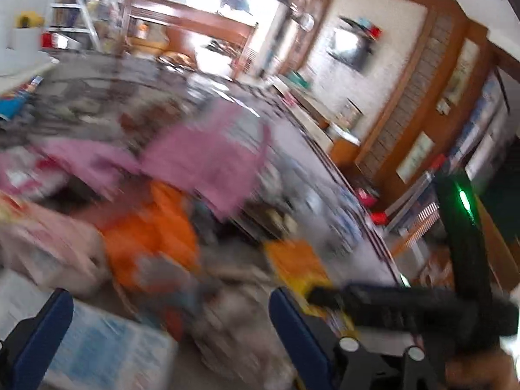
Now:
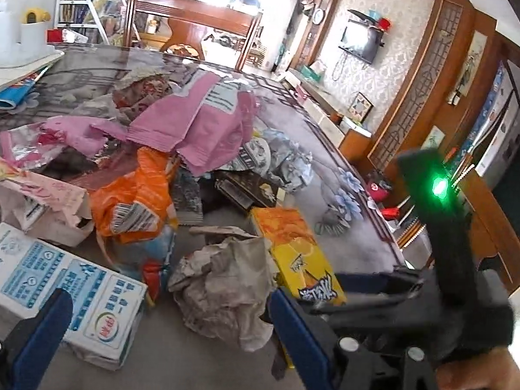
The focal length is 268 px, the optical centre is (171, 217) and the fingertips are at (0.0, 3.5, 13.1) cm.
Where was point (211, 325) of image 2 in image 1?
[234, 367]
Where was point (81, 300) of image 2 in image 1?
[108, 359]
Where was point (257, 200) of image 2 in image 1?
[265, 229]
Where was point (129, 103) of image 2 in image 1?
[137, 128]
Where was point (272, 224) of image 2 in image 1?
[286, 259]
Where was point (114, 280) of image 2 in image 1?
[142, 338]
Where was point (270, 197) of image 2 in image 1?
[279, 226]
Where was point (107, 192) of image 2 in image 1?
[123, 235]
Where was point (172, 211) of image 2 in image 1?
[194, 257]
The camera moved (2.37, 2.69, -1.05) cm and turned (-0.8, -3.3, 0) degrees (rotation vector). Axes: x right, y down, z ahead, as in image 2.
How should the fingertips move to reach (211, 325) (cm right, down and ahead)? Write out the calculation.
In image 1: (234, 367)
Lens distortion: too large to triangulate
Depth by eye ≈ 15.7 cm
Right of the camera ≈ 2.5 cm
Down from the camera ≈ 6.7 cm
Offset = (right, down, depth) - fingertips = (2.5, 6.7, 15.7) - (0.0, 3.5, 13.1) = (2.5, 3.2, 2.6) cm
Would closing now pinch that exact spot? no
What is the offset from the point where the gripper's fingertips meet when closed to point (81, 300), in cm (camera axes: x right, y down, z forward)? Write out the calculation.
In image 1: (108, 359)
Lens distortion: too large to triangulate
Depth by eye ≈ 13.7 cm
Right of the camera ≈ -5.0 cm
Down from the camera ≈ 4.6 cm
Offset = (right, down, depth) - fingertips = (-5.0, 4.6, 13.7) - (0.0, 3.5, 13.1) = (-5.0, 1.1, 0.6) cm
Would closing now pinch that exact spot? maybe
